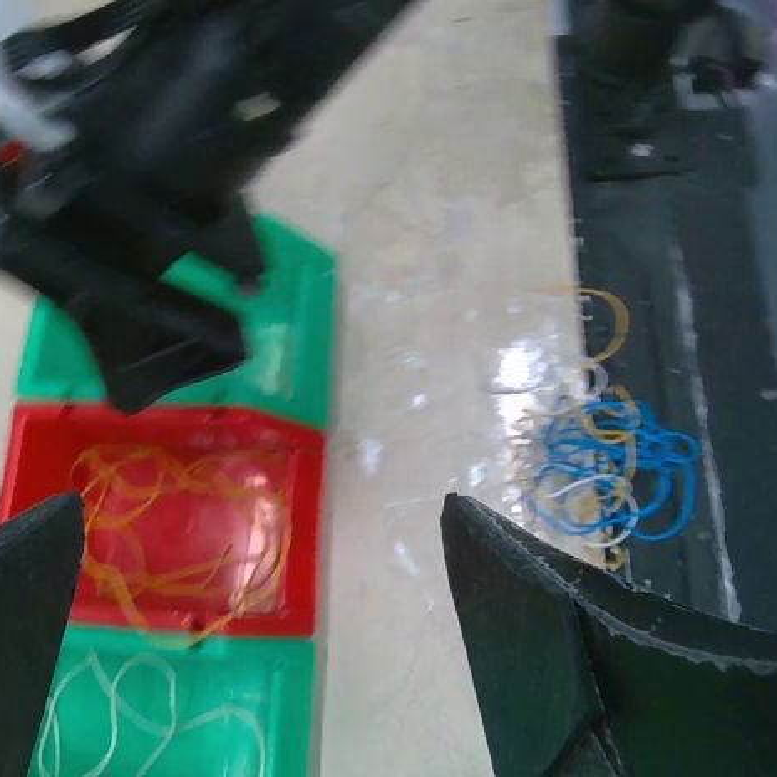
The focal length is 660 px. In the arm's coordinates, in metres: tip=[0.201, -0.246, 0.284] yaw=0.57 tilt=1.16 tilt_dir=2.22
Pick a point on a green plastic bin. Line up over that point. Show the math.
Green plastic bin: pixel (191, 754)
Where the gripper would land: (357, 581)
Offset right in the image: about -0.100 m
Offset up in the image: about -0.099 m
Image right, in the arm's axes = (cos(yaw), sin(yaw)) = (cos(0.57), sin(0.57)) = (0.842, 0.540)
Image up, in the arm's axes = (-sin(yaw), cos(yaw)) = (-0.540, 0.842)
Move = offset right * image right + offset up * image up = -0.100 * (0.842, 0.540) + (-0.099) * (-0.540, 0.842) = (-0.031, -0.137) m
New position = tip + move = (0.201, -0.246) + (-0.031, -0.137) = (0.170, -0.383) m
Distance to move = sqrt((-0.031)^2 + (-0.137)^2) = 0.140 m
Already lined up (within 0.02 m)? 0.140 >= 0.02, so no
